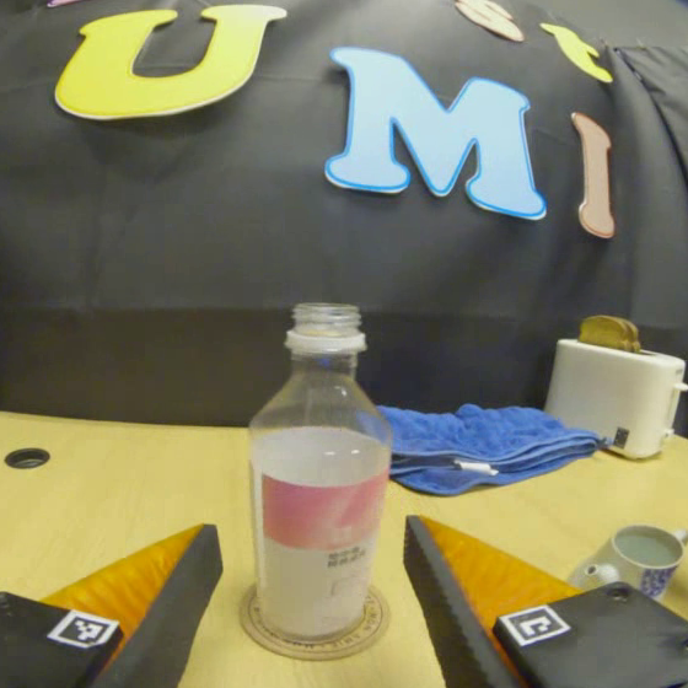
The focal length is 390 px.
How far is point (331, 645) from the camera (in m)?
0.161
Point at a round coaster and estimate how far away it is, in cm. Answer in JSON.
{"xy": [354, 641], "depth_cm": 16.4}
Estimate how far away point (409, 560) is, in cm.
12.7
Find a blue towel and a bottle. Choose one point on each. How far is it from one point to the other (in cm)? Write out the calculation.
Blue towel: pixel (468, 447), depth ≈ 43.9 cm
Bottle: pixel (321, 429), depth ≈ 14.1 cm
Offset across the image ≈ 21.8 cm
Depth offset = 43.9 - 14.1 = 29.8 cm
Straight-line distance = sqrt(offset across the image^2 + depth offset^2) = sqrt(21.8^2 + 29.8^2) = 36.9 cm
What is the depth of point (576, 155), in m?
0.539
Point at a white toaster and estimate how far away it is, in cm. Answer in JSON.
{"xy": [616, 390], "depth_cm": 44.8}
